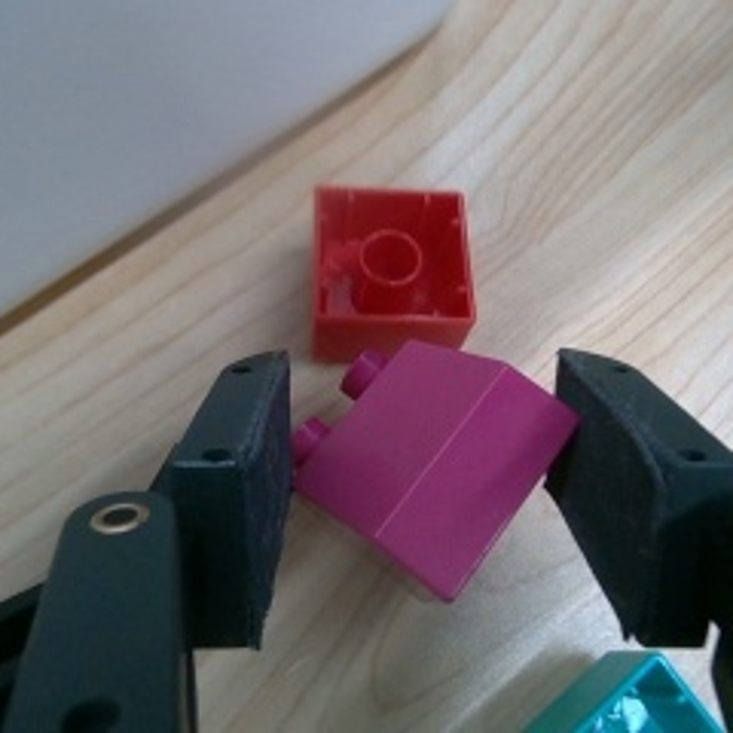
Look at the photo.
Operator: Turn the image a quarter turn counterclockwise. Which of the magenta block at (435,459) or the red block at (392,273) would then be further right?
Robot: The magenta block.
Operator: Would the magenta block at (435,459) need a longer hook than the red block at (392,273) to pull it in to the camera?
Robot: No.
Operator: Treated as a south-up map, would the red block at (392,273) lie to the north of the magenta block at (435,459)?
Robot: No.
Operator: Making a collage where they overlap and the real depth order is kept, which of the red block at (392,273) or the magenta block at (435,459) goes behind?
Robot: The red block.
